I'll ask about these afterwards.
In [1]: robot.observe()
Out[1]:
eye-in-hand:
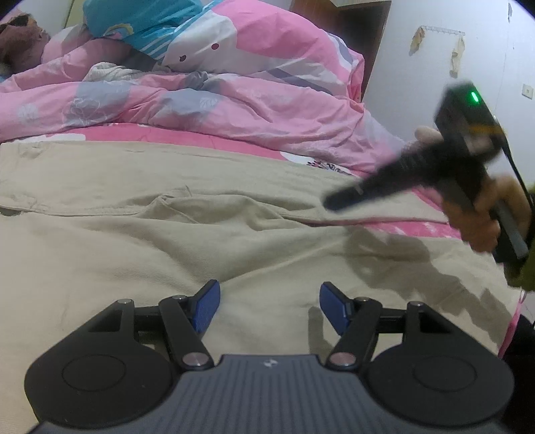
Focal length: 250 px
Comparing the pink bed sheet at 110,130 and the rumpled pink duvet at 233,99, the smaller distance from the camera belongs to the pink bed sheet.
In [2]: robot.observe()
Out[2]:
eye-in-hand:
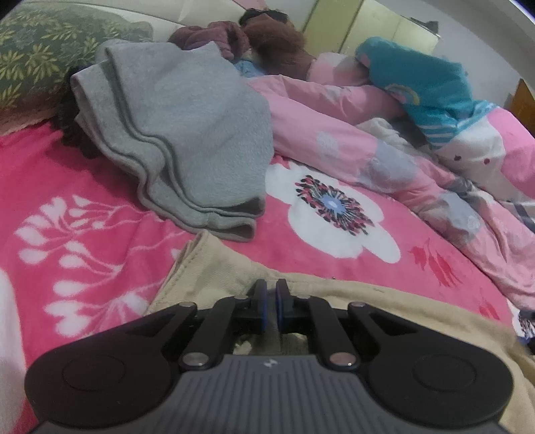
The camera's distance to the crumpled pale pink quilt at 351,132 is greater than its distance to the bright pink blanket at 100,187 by 10.5 inches.
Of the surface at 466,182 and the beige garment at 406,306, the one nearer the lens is the beige garment at 406,306.
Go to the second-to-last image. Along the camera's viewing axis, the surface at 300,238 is 8.9 inches out.
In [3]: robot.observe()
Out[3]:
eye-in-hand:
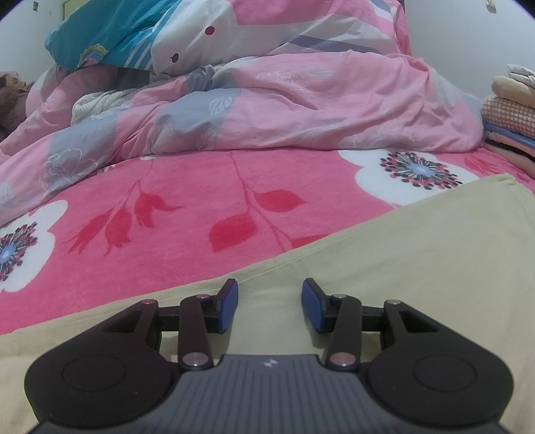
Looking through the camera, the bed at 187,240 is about 8.4 inches away.
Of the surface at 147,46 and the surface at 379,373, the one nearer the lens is the surface at 379,373.
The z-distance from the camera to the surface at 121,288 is 6.6 inches.
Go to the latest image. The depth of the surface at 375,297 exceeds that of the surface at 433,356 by 3.4 inches.
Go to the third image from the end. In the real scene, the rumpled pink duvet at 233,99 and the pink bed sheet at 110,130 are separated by 12.7 inches, point to point.
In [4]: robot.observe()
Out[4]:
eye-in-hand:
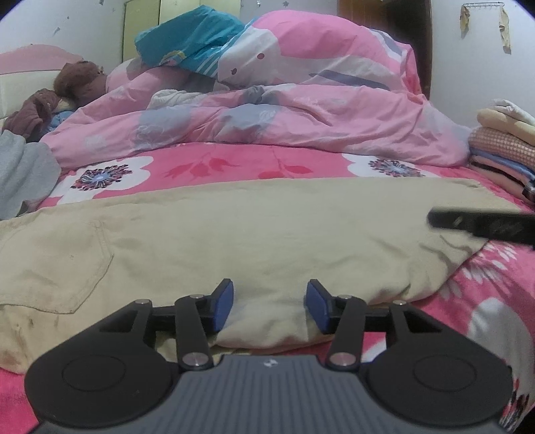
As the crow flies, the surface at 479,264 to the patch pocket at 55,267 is 15.6 inches.
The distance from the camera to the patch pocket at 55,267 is 5.6 inches.
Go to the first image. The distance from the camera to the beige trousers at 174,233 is 6.5 inches.
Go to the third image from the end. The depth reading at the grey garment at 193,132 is 8.2 inches.
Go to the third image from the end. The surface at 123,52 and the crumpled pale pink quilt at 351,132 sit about 16.1 inches from each other.
